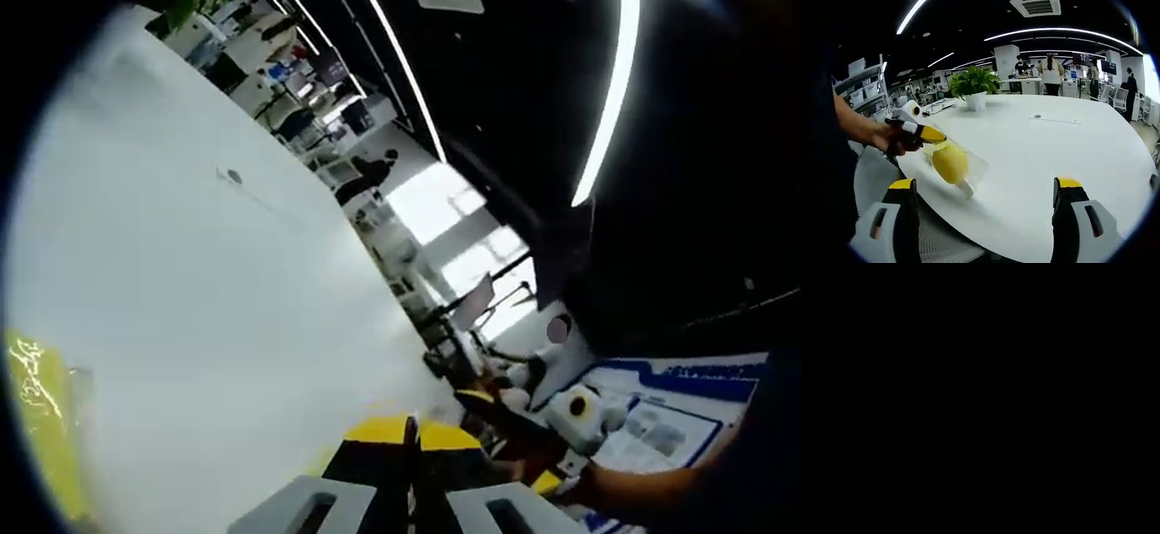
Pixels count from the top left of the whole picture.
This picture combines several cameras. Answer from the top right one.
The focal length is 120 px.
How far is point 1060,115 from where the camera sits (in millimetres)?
577

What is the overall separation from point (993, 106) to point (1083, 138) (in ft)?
2.327

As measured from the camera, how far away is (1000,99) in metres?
1.166

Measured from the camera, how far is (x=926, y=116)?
1.032 metres

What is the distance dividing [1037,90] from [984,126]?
2920 millimetres

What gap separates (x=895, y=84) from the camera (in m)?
4.291

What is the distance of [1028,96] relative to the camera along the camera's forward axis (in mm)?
1118

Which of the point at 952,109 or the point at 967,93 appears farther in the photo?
the point at 952,109

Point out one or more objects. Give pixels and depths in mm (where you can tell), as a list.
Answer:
- potted plant (974, 87)
- yellow silicone block (950, 162): 181 mm
- white counter (1055, 153): 314 mm

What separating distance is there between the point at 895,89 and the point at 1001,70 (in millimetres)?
5441

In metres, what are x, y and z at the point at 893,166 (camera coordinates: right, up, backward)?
(-0.364, -0.145, -0.332)

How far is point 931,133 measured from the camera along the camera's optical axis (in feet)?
0.678

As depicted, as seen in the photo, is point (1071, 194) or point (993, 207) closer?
point (1071, 194)

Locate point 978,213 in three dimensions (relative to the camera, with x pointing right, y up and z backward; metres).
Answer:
(-0.015, -0.172, -0.191)

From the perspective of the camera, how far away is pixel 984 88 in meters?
0.765

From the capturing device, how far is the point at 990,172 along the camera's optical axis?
0.985 feet

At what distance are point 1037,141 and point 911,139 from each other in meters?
0.388

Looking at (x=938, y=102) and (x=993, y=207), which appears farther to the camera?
(x=938, y=102)
